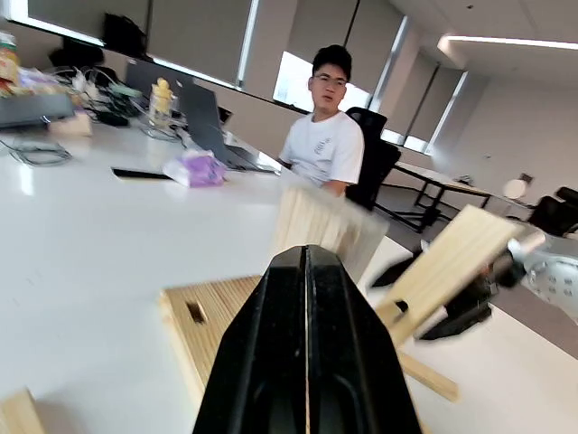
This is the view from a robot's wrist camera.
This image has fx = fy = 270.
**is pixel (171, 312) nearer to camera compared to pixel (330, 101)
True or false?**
true

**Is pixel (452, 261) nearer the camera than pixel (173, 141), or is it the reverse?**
pixel (452, 261)

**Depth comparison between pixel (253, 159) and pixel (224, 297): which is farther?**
pixel (253, 159)

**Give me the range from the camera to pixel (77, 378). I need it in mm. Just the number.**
230

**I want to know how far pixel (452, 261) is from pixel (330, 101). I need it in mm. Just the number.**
1239

